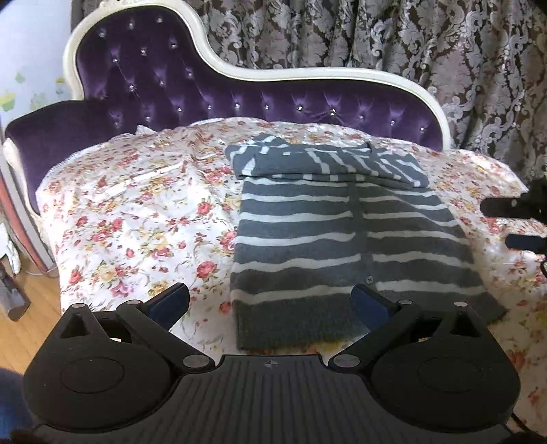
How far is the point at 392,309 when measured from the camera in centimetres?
9.3

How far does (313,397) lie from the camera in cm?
4.8

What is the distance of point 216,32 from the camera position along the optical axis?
1.968ft

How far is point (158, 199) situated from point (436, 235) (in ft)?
1.264

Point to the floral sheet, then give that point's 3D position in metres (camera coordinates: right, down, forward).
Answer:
(137, 219), at (-0.184, -0.012, 0.319)

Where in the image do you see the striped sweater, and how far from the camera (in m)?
(345, 239), 0.270 m

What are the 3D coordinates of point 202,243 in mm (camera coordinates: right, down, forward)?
(-79, 19, 292)

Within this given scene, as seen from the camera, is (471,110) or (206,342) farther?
(471,110)

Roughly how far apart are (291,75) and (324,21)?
0.204m

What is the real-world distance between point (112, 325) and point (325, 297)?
0.174 meters

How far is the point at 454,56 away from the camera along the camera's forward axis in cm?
46.4

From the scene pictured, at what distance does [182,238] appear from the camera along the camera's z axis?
29.6 centimetres

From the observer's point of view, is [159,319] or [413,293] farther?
[413,293]

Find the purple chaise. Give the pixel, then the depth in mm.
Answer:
[205, 92], 681 mm

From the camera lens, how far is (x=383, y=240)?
0.267 metres

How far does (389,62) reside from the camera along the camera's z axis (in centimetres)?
57.7

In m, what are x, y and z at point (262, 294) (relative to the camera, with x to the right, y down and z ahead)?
(-0.007, 0.058, 0.217)

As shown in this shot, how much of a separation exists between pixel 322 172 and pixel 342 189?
0.039 m

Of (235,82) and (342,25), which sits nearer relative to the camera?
(342,25)

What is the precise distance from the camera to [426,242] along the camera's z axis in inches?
10.26
